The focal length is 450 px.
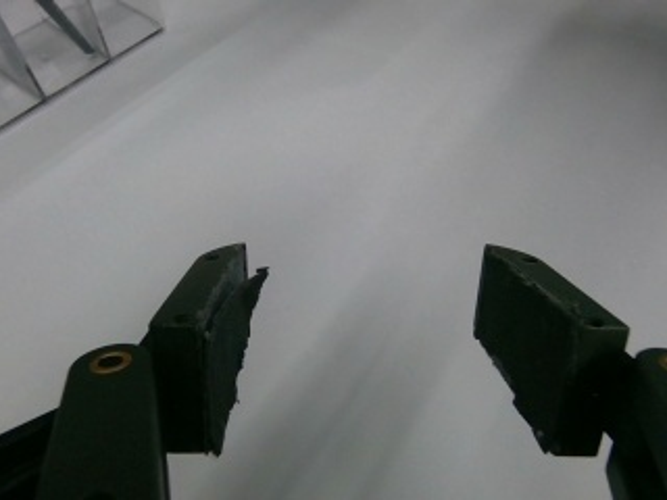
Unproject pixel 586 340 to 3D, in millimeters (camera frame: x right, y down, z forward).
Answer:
(39, 14, 71)

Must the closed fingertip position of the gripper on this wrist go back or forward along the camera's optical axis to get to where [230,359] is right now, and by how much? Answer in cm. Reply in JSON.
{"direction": "back", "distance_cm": 3.0}

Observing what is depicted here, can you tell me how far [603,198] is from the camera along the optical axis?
225 millimetres

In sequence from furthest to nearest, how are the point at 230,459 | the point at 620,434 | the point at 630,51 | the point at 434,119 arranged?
the point at 630,51 > the point at 434,119 > the point at 230,459 > the point at 620,434

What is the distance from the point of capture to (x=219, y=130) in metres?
0.227

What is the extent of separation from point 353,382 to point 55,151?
176 millimetres

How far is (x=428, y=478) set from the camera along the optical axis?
15.3cm

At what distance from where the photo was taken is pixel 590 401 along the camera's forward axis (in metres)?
0.073

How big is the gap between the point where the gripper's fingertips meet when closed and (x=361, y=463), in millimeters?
76

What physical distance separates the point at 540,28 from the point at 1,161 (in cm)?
32.4

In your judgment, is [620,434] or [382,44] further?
[382,44]

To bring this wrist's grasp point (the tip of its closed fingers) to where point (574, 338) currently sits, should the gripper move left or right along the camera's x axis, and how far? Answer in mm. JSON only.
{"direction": "right", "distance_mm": 30}

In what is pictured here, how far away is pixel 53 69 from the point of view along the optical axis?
22.0 centimetres

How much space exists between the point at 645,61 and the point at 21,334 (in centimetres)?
37.1

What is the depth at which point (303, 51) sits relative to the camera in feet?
0.871

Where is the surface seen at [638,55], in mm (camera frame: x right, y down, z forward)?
(196, -125, 292)

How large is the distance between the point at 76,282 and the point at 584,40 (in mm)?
327

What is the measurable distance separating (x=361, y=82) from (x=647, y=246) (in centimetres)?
16.6

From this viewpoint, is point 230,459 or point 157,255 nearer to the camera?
point 230,459

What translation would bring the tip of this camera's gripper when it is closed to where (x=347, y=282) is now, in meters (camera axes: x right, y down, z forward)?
(-0.002, 0.006, 0.075)

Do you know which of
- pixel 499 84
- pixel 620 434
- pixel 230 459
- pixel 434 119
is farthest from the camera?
pixel 499 84

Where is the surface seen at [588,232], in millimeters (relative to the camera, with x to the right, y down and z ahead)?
(120, -8, 213)

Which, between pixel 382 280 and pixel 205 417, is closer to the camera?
pixel 205 417

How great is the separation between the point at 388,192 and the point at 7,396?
0.172 metres

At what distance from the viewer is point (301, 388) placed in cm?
16.5

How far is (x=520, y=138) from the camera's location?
242 mm

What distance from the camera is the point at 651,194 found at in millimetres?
230
